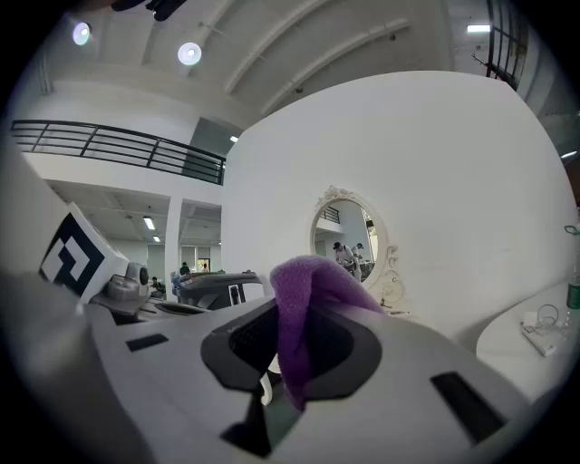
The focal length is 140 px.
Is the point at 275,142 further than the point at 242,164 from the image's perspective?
No

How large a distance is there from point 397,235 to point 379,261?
0.168m

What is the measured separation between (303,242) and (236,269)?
1.265m

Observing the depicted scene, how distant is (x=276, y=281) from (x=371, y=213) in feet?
2.552

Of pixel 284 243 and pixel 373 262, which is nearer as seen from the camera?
pixel 373 262

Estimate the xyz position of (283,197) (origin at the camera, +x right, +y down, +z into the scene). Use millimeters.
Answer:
(-92, -315, 1253)

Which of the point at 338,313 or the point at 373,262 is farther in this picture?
the point at 373,262

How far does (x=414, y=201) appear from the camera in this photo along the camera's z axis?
54.9cm

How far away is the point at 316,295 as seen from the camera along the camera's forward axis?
3.62 inches

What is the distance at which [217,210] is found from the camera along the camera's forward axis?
2846 millimetres

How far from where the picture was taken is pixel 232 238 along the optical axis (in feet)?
6.612

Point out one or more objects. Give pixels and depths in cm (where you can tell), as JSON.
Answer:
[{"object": "mirror", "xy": [346, 238]}, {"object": "cloth", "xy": [304, 300], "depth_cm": 8.0}]

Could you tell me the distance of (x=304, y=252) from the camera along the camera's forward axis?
1.023 meters

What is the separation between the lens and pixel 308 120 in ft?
3.677

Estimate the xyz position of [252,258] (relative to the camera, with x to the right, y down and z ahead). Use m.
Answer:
(-0.475, 0.326, 1.548)

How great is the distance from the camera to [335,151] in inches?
35.13

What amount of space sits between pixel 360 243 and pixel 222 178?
10.466 feet

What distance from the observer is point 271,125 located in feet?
5.243
